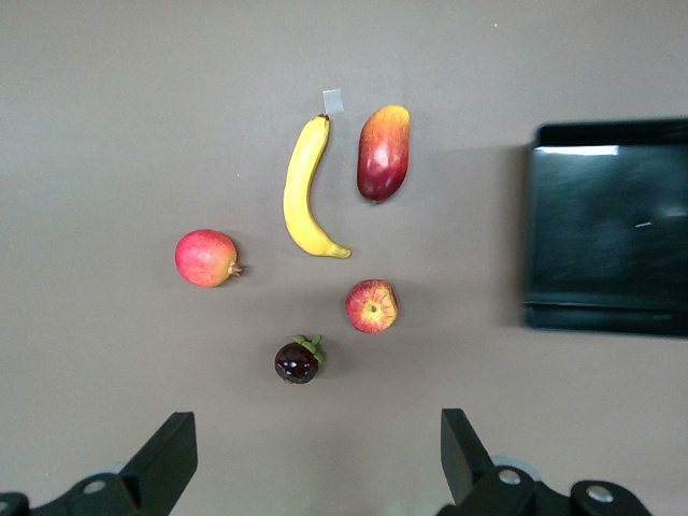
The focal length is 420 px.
the yellow banana located at <303, 189> left or right of hand - left
the yellow banana located at <303, 189> camera distance - 54 cm
required lateral move for the small red-yellow apple located at <373, 305> - right
fingertips to the small red-yellow apple located at <373, 305> along approach axis - 37 cm
